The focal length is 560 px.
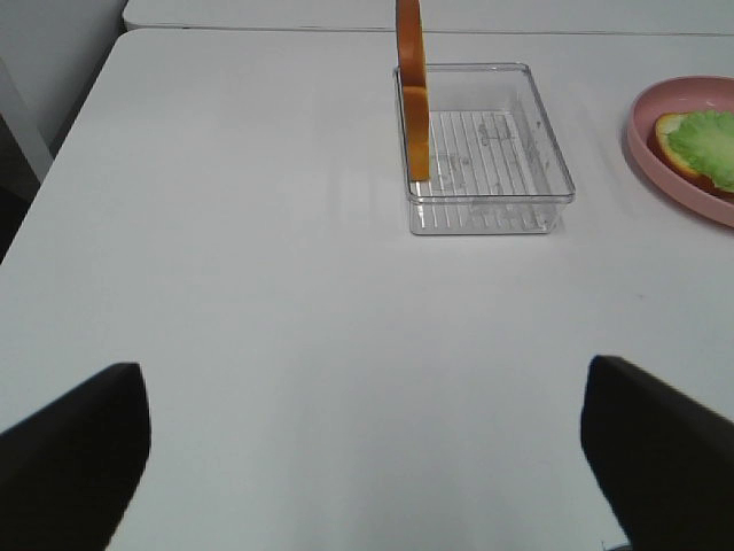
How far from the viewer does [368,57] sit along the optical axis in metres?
0.658

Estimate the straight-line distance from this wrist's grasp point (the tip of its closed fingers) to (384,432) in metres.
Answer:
0.259

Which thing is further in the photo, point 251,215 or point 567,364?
point 251,215

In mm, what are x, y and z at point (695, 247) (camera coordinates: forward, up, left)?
(471, 3, -273)

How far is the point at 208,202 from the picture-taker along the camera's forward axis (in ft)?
1.642

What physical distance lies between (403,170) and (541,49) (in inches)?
10.75

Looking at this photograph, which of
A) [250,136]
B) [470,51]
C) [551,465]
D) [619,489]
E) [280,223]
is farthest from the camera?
[470,51]

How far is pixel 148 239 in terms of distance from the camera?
1.547 feet

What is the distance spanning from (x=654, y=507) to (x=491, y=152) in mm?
481

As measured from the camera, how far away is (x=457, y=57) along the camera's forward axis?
0.659 meters

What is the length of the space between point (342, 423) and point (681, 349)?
0.811 feet

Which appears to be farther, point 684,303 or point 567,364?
point 684,303

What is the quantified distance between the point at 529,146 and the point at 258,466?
0.368m

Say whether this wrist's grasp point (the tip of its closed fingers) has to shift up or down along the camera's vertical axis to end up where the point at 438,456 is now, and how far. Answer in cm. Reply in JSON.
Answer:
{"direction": "down", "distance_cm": 9.7}

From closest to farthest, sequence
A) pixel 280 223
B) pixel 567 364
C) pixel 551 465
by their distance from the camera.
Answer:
pixel 551 465
pixel 567 364
pixel 280 223

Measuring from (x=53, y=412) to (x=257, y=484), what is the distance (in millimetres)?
275

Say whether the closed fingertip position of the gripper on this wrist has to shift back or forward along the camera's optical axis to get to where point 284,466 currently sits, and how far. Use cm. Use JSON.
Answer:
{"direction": "forward", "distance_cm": 23.0}

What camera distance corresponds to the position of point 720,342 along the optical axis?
41.2 cm

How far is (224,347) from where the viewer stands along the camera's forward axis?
1.329 ft

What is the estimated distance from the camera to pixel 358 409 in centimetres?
37.5

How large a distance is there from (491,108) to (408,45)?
17.8 centimetres

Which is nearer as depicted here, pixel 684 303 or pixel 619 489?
pixel 619 489

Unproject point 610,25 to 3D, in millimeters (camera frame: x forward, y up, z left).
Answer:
(707, 278, -305)

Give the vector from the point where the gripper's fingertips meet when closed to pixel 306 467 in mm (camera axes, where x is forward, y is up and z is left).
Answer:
(229, -102, 35)

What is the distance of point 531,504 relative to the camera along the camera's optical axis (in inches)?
13.29

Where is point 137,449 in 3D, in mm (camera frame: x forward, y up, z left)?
(114, -40, 46)

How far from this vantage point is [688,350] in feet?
1.335
